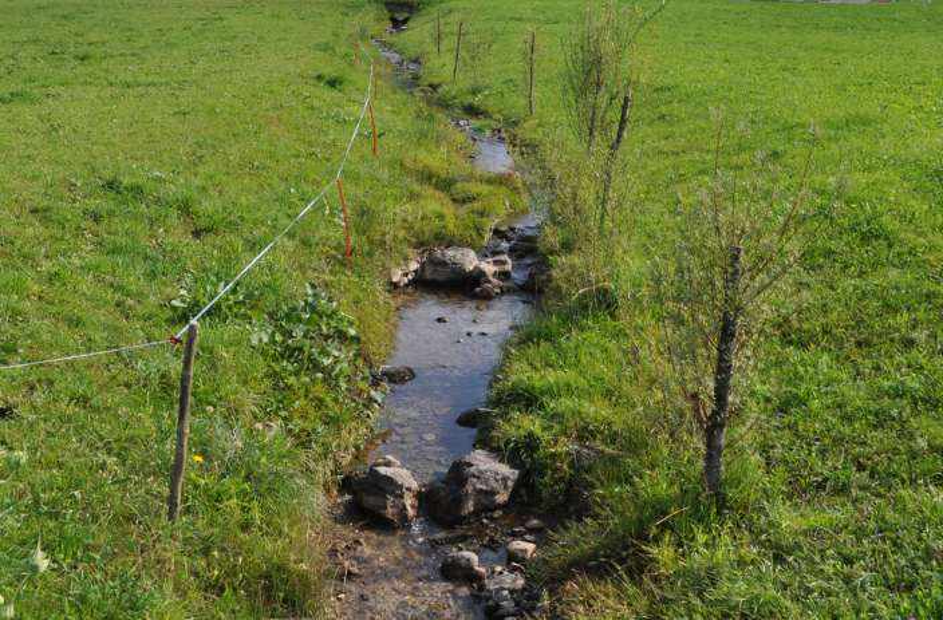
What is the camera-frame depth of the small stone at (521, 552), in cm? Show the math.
Opposite edges: (506, 550), (536, 550)
Real span parallel to the image plane ≈ 33.0 cm
Span in the image = 536 - 506 = 30 px
Focal length ≈ 780 px
Depth = focal length × real span / span in the image = 780 × 33.0 / 30 = 858.0 cm
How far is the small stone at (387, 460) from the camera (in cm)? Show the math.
Opposite edges: (372, 462), (402, 463)
Real span parallel to the image plane ≈ 37.2 cm
Span in the image = √((402 - 372)² + (463 - 462)²) = 30 px
Depth = focal length × real span / span in the image = 780 × 37.2 / 30 = 967.2 cm
